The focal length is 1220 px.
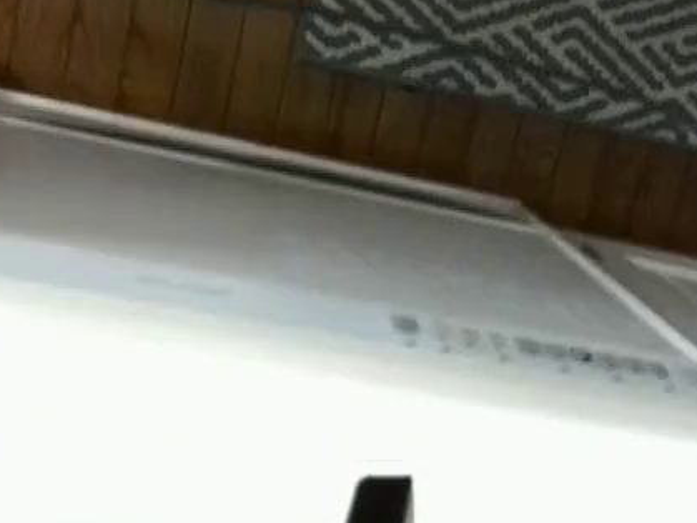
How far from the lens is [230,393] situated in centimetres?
56.8

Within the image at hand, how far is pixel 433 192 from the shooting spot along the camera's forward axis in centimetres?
137.1

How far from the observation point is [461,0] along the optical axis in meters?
1.385

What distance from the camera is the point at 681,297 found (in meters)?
1.186

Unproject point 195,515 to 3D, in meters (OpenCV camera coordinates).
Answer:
(-0.071, 0.120, 0.582)

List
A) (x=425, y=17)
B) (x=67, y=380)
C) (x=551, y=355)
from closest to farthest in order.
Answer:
(x=67, y=380) < (x=551, y=355) < (x=425, y=17)

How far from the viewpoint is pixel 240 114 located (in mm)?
1386

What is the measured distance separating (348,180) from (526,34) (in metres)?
0.271

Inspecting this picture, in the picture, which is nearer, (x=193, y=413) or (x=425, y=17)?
(x=193, y=413)

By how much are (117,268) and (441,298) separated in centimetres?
21.2

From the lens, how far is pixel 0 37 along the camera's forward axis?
1.340 meters

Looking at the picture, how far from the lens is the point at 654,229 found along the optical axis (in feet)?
4.841

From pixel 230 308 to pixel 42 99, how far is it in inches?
28.47

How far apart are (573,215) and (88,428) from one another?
982mm

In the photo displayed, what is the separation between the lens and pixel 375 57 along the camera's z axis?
139.0 centimetres

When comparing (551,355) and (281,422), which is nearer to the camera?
(281,422)

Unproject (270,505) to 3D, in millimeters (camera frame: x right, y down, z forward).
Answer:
(-37, 117, 584)

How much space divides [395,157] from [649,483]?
33.50 inches

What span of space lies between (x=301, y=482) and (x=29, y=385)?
12.9 cm

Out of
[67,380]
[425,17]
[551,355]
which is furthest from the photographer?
[425,17]

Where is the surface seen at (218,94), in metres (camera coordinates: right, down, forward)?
(-0.136, -0.179, 1.378)

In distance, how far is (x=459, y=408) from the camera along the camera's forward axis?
583 mm

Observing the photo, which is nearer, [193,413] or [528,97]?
[193,413]
